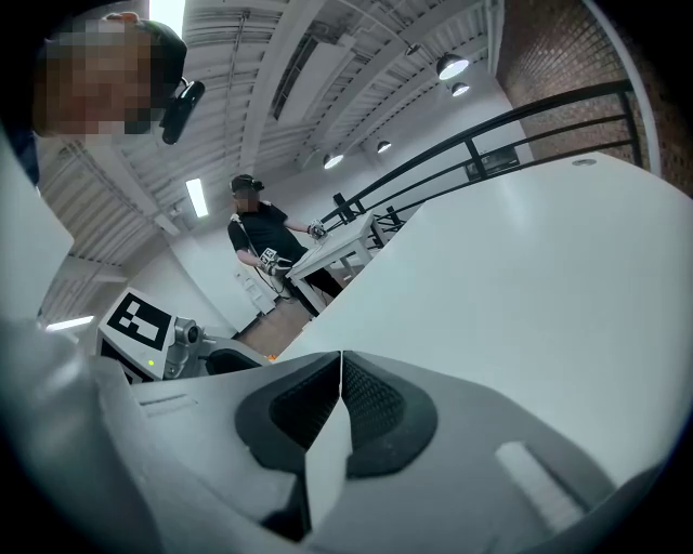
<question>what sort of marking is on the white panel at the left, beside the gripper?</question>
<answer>a black and white square marker</answer>
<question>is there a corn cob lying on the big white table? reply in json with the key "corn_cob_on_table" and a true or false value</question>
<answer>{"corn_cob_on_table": false}</answer>
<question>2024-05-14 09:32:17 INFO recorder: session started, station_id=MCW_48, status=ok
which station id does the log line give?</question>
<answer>MCW_48</answer>
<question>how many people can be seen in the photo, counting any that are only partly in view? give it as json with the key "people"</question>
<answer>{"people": 2}</answer>
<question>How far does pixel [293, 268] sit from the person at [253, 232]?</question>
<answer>Approximately 44 centimeters.</answer>
